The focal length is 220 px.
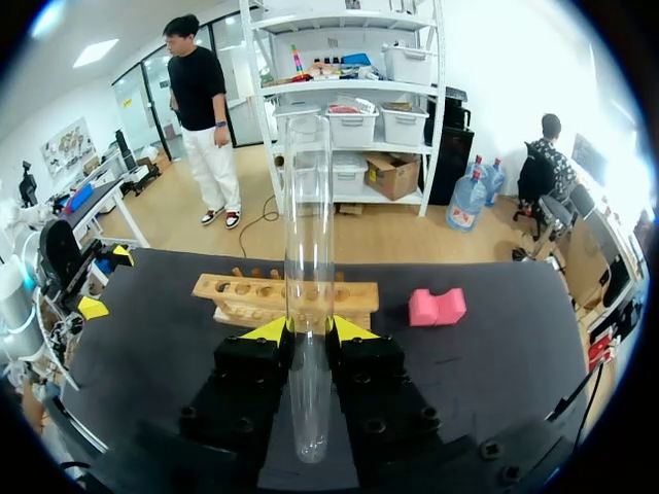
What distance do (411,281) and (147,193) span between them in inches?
142.47

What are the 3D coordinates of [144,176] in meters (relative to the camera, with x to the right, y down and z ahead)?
(-2.896, -1.068, 2.720)

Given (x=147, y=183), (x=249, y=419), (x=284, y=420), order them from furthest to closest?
(x=147, y=183) → (x=284, y=420) → (x=249, y=419)

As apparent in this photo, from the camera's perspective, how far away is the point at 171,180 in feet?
8.97

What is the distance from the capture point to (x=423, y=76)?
0.89 m

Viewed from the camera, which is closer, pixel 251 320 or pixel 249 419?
pixel 249 419

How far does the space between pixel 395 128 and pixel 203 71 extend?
1280 mm

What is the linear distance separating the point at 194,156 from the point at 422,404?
5.962 ft

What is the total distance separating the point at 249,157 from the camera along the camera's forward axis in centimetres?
281.8

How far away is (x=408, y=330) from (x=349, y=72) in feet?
4.89

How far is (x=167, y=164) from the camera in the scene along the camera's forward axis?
318.6 centimetres

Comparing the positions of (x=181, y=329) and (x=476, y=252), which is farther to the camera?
(x=476, y=252)

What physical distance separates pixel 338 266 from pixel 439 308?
0.620 feet

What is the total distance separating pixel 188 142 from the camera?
129.0 cm

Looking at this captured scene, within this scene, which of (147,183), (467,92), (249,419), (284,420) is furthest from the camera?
(147,183)

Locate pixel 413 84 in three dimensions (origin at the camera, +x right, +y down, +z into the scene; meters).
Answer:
(0.569, -0.905, 0.938)

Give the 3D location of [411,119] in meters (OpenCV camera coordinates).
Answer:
(0.573, -0.721, 1.076)

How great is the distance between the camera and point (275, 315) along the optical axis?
30.6 cm

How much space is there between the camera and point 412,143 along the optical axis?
1.21 metres

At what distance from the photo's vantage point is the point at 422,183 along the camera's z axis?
1.64 meters

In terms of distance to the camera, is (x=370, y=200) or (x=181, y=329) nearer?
(x=181, y=329)

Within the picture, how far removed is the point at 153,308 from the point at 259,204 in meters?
1.70

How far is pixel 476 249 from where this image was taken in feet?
4.29
